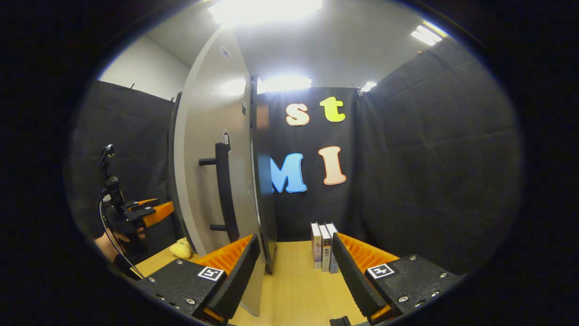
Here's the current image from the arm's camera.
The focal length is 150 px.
Is the gap between the camera and the dark bar handle at pixel x=224, y=188 smaller than 30cm? yes
Is the gap between the camera and the surface at x=313, y=242 smaller than 28cm? no
Is the gap between the camera and the surface at x=180, y=143 smaller than 6.1cm? no
